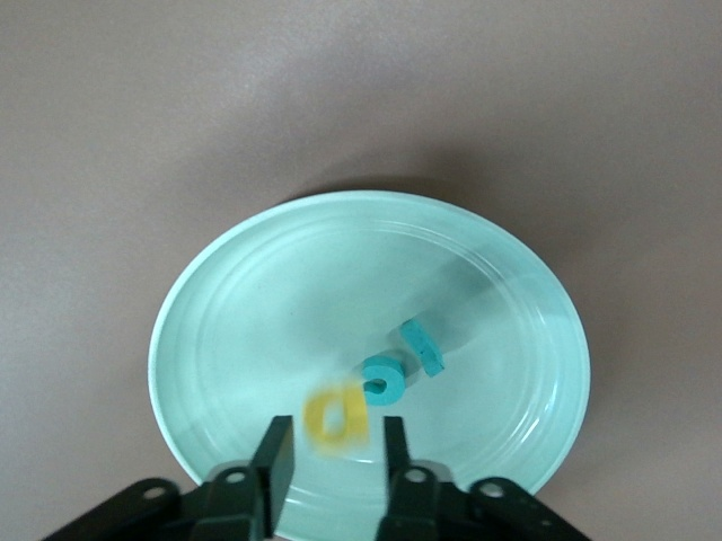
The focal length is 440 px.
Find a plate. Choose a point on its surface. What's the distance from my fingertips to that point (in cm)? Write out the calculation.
Where the fingertips would meet: at (337, 440), depth ≈ 16.4 cm
Plate: at (305, 292), depth ≈ 19.7 cm
Ahead = object depth - fingertip depth = 19.7 - 16.4 = 3.3 cm
Right of the fingertips ≈ -1.6 cm
Down from the fingertips ≈ -5.5 cm
Distance = sqrt(ahead^2 + right^2 + down^2) = sqrt(3.3^2 + (-1.6)^2 + (-5.5)^2) = 6.6 cm
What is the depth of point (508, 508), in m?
0.101
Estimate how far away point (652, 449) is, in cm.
23.5
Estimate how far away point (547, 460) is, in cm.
21.0
